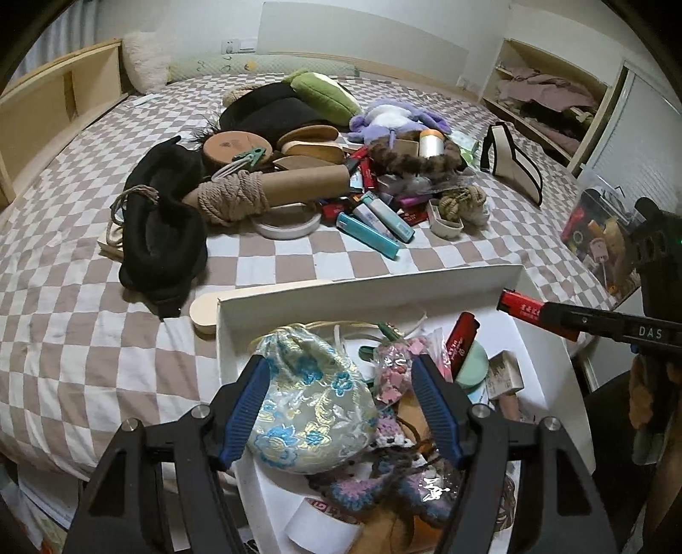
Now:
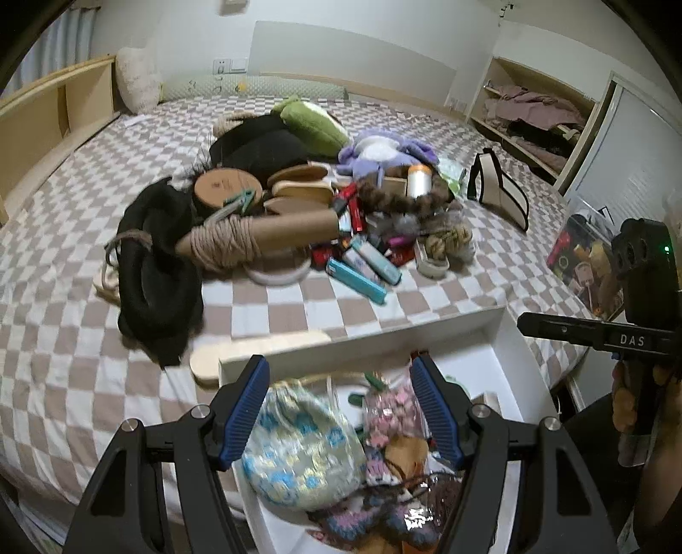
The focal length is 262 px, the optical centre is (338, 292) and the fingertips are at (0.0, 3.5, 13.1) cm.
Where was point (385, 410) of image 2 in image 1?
[398, 360]
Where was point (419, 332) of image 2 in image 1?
[434, 285]
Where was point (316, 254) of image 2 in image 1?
[326, 209]
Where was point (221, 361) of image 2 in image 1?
[220, 299]
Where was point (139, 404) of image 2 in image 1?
[134, 355]
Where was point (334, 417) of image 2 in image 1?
[342, 362]
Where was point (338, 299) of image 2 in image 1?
[348, 252]
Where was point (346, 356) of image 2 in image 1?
[356, 304]
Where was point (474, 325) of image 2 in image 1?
[490, 285]
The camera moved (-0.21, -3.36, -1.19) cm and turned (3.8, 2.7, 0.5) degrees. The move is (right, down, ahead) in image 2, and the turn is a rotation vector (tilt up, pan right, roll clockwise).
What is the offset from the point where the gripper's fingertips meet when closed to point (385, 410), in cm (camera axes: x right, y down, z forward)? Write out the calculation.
Match in image 1: (398, 360)
Lens distortion: too large to triangulate
Estimated depth ≈ 19.8 cm
Right of the camera ≈ 3.8 cm
Down from the camera ≈ 9.7 cm
From the fingertips = (right, down, depth) - fingertips = (3.8, 9.7, 19.8) - (0.0, 3.5, 13.1) = (3.8, 6.2, 6.7) cm
Would closing now pinch that exact spot? no
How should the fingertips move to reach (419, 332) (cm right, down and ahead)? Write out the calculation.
Match in image 1: (434, 285)
Lens distortion: too large to triangulate
Estimated depth ≈ 24.2 cm
Right of the camera ≈ 7.8 cm
Down from the camera ≈ 3.9 cm
From the fingertips = (right, down, depth) - fingertips = (7.8, 3.9, 24.2) - (0.0, 3.5, 13.1) = (7.8, 0.4, 11.1) cm
Would closing now pinch that exact spot? no
